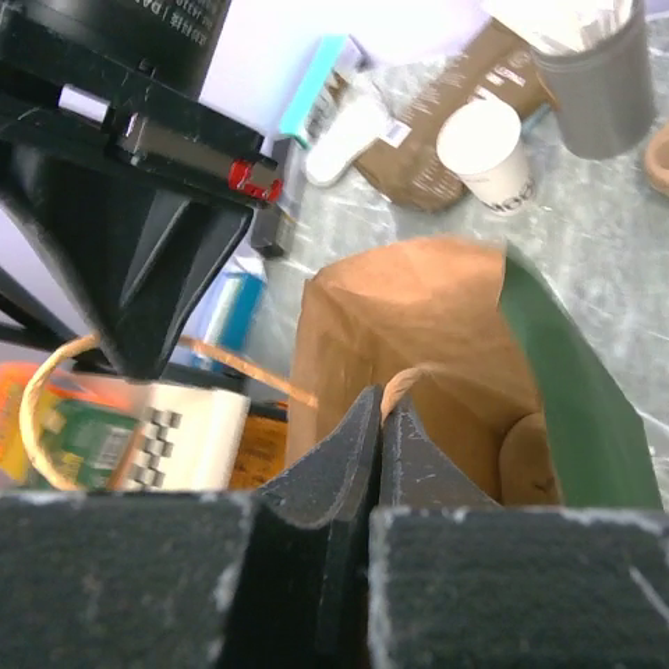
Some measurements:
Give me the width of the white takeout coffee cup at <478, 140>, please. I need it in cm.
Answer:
around 7.8 centimetres
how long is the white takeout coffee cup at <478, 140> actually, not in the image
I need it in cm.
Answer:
around 12.5 centimetres
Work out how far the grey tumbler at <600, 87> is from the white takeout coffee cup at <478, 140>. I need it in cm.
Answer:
around 12.5 centimetres
